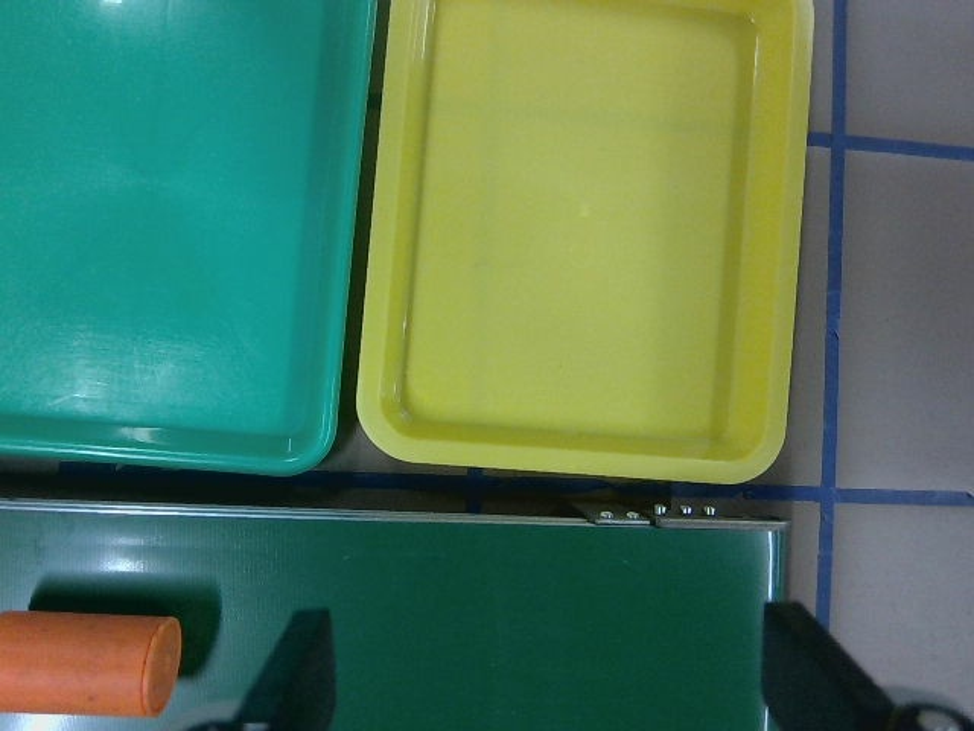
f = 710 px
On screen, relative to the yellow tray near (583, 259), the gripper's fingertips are lower.
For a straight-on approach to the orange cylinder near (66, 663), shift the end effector 21.5 cm left and 10.3 cm down.
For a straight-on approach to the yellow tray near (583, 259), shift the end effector 4.7 cm right and 9.2 cm up.
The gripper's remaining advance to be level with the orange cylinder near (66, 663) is 16.5 cm.
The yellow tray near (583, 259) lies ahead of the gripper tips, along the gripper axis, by 30.6 cm.
